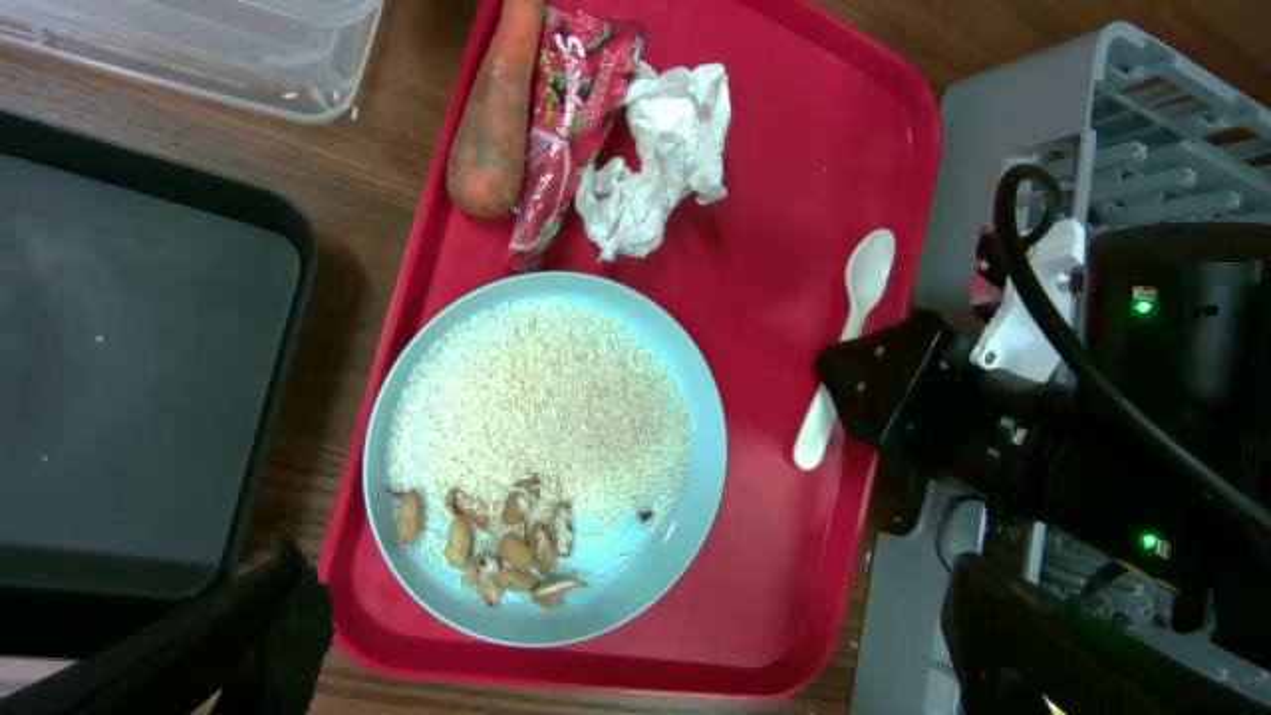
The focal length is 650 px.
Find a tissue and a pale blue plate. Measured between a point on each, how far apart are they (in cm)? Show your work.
Tissue: at (678, 100), depth ≈ 32.2 cm
Pale blue plate: at (519, 624), depth ≈ 32.0 cm
Gap in the image plane ≈ 27.3 cm
Depth gap = 32.2 - 32.0 = 0.2 cm
Distance = √(gap in the image plane² + depth gap²) = √(27.3² + 0.2²) = 27.3 cm
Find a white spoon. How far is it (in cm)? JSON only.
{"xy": [870, 259], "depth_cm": 41.5}
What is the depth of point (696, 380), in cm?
35.5
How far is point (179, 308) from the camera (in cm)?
27.2
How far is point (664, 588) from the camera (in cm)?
34.2
